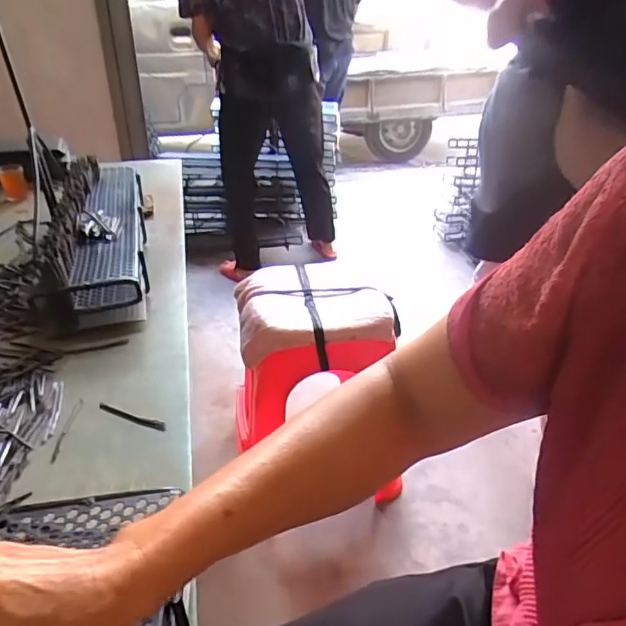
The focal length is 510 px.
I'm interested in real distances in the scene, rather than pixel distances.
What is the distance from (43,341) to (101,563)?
0.563 metres

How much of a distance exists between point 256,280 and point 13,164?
0.676m

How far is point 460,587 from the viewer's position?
44.2 centimetres

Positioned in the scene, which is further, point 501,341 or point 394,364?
point 394,364

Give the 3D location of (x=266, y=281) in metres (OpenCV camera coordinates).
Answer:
(-0.107, -0.073, 1.168)

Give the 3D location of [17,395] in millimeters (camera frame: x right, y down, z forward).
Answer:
(-364, 102, 627)

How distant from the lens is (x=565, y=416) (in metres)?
0.255

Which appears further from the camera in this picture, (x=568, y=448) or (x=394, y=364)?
(x=394, y=364)

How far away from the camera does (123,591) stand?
24.6cm

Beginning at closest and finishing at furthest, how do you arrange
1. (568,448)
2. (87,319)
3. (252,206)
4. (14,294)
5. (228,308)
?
(568,448) < (87,319) < (14,294) < (228,308) < (252,206)

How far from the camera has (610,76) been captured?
86.1cm

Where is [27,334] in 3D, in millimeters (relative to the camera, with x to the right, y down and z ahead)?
(-422, 32, 754)

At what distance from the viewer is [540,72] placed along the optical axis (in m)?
1.020

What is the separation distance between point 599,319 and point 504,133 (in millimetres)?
976

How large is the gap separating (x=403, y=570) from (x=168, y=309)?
0.797 m

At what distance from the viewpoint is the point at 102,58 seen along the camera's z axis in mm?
2231

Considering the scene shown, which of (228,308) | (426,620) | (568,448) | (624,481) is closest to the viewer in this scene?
(624,481)

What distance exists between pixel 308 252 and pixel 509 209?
1338 mm

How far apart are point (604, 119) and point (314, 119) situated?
1.171 m

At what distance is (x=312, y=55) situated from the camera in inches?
79.34

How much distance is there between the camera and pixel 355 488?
348 mm

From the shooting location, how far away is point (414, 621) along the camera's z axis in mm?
424
